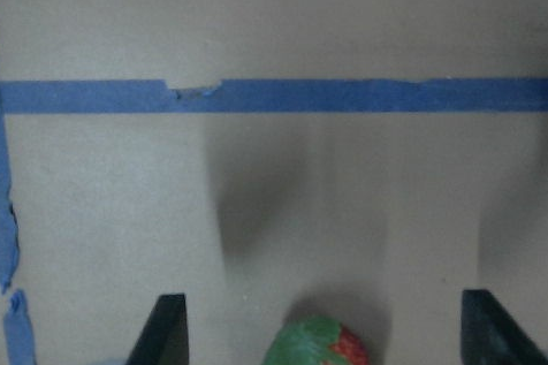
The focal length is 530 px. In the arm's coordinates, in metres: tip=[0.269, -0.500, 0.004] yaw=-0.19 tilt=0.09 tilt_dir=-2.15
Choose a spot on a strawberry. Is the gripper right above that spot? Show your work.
Strawberry: at (317, 356)
Where the gripper would land: (320, 293)
Offset right in the image: about -0.002 m
Offset up in the image: about -0.007 m
Image right, in the arm's axes = (cos(yaw), sin(yaw)) = (cos(-0.19), sin(-0.19)) = (0.982, -0.189)
Image up, in the arm's axes = (-sin(yaw), cos(yaw)) = (0.189, 0.982)
Move = offset right * image right + offset up * image up = -0.002 * (0.982, -0.189) + (-0.007) * (0.189, 0.982) = (-0.003, -0.006) m
Target = tip + move = (0.269, -0.500) + (-0.003, -0.006) = (0.266, -0.506) m
Length of the move = sqrt((-0.003)^2 + (-0.006)^2) = 0.007 m
Lined up (within 0.02 m)? 0.007 < 0.02, so yes
